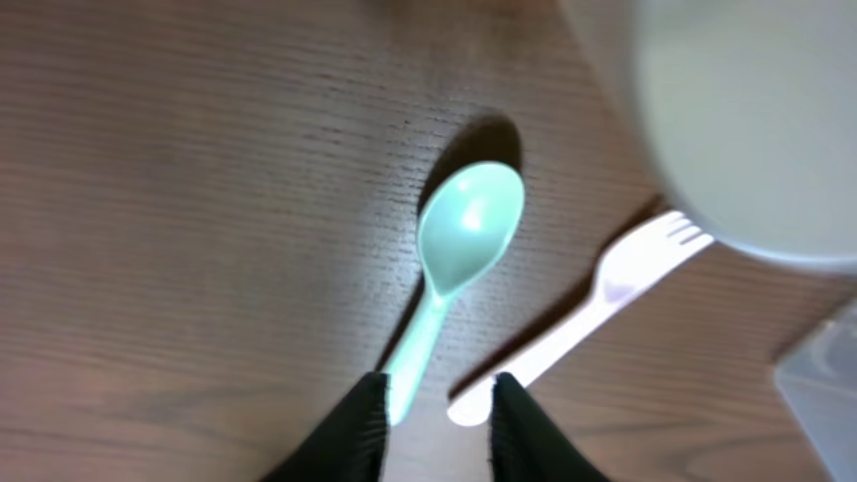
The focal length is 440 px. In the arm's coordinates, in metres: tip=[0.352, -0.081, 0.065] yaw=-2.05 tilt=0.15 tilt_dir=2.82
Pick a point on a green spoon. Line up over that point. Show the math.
Green spoon: at (474, 206)
Where the gripper would land: (424, 228)
Error right in the image ≈ 0.017 m
Error up in the image ≈ 0.011 m
Image right, in the arm's axes = (cos(yaw), sin(yaw)) = (cos(-2.05), sin(-2.05)) = (-0.461, -0.887)
Image up, in the arm's axes = (-sin(yaw), cos(yaw)) = (0.887, -0.461)
Move = error right × image right + error up × image up = 0.017 × (-0.461, -0.887) + 0.011 × (0.887, -0.461) = (0.002, -0.020) m
Target = tip + move = (0.352, -0.081) + (0.002, -0.020) = (0.354, -0.101) m
Distance to move = √(0.002² + (-0.020)²) = 0.02010 m
Lined up before moving (within 0.02 m)? 0.02010 ≥ 0.02, so no
